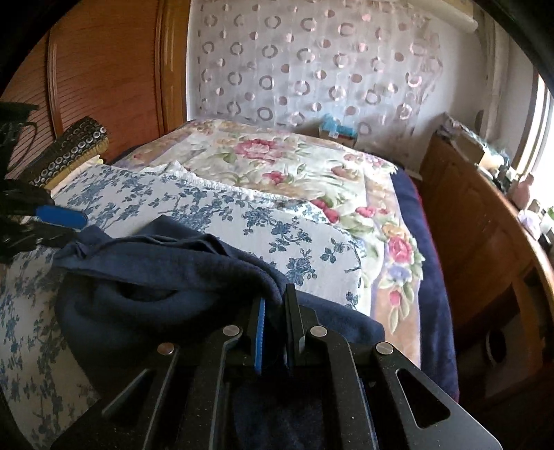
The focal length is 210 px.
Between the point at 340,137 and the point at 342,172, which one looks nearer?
the point at 342,172

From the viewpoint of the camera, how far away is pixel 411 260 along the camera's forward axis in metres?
0.601

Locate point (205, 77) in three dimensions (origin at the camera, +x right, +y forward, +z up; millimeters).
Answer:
(-686, 1576, 1552)

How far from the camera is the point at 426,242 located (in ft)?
2.235

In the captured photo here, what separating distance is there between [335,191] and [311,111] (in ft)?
3.936

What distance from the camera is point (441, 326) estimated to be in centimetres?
44.2

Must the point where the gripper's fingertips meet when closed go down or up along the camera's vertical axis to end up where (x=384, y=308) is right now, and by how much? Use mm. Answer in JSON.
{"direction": "down", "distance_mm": 150}

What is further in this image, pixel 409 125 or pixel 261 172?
pixel 409 125

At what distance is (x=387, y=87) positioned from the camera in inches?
49.64

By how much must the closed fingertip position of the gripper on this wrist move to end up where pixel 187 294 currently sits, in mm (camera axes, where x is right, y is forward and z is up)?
(-60, 2, -2)

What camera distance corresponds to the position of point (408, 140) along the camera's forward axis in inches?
59.65

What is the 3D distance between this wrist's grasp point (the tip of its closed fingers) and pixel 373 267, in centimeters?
52.5

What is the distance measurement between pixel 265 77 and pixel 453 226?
187.4 cm

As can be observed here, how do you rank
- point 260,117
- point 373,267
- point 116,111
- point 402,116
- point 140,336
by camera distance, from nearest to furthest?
point 140,336, point 373,267, point 116,111, point 402,116, point 260,117

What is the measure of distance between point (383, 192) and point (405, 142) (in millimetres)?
1122

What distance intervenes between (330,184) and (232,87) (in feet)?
4.990

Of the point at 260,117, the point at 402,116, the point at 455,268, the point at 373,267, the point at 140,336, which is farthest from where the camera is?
the point at 260,117

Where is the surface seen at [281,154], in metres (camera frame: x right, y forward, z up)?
(0.027, 1.043, 0.421)

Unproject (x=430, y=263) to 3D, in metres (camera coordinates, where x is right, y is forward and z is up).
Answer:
(0.544, 0.606, -0.096)

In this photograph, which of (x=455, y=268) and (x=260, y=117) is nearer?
(x=455, y=268)

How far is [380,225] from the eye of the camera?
72.3 centimetres

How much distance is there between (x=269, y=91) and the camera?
1.579 meters

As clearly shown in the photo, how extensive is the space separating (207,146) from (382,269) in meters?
1.015

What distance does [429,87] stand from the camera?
1.111 metres

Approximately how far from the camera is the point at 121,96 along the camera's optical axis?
672mm

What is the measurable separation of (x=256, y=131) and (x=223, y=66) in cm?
99.8

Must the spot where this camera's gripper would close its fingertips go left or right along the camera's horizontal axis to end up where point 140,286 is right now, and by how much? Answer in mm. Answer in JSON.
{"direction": "left", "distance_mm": 98}
